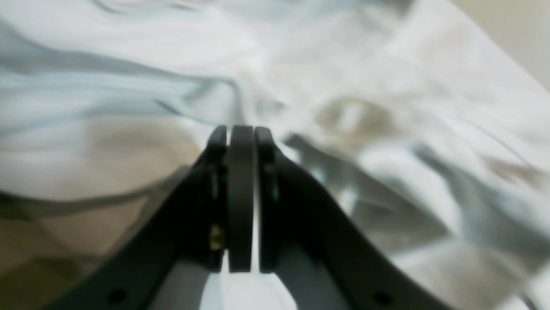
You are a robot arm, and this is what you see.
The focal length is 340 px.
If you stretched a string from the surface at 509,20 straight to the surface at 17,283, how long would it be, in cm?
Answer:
It comes to 32.7 centimetres.
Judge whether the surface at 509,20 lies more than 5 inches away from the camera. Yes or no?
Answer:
yes
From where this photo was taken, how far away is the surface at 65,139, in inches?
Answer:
About 5.6 inches from the camera.
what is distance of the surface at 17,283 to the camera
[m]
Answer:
It's about 0.128 metres away.
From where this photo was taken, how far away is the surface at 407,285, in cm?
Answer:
Roughly 6.1 centimetres.
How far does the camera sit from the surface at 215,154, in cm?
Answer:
Looks like 10.0 centimetres.
